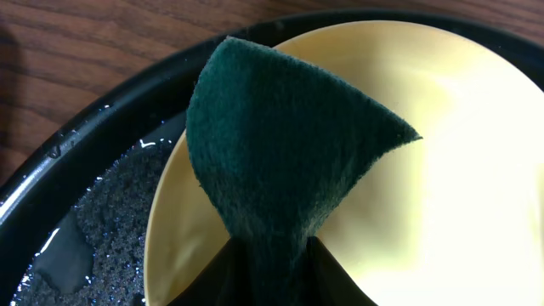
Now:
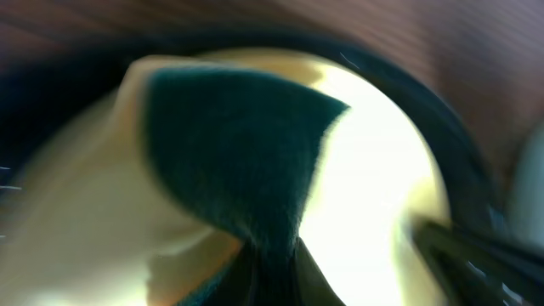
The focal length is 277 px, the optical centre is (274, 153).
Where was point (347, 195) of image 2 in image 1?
[475, 178]
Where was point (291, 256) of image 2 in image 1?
on the gripper
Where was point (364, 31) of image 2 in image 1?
[490, 13]
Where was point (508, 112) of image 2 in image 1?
out of view
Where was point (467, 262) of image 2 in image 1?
out of view
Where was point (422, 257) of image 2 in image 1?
out of view
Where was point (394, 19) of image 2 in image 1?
out of view
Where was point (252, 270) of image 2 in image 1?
on the gripper
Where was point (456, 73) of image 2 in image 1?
out of view
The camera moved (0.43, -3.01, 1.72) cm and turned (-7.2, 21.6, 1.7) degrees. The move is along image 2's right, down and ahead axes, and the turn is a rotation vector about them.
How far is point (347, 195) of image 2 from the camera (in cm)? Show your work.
In image 1: (475, 178)
Lens distortion: small
Without the rotation = (475, 178) rotated by (7.2, -21.6, -1.7) degrees = (345, 138)
Disparity in y = 138 - 195 = -57 px
Pixels from centre = 138 - 153 = -15 px
Depth = (focal length * move down - pixels from centre * move ahead) / disparity = (277 * (-3.01) - (-15) * 1.72) / (-57) = (-833.77 - (-25.8)) / (-57) = -807.97 / (-57) = 14.2 cm
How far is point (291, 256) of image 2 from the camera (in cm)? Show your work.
In image 1: it moves with the camera, so can't triangulate
Depth ≈ 7.7 cm
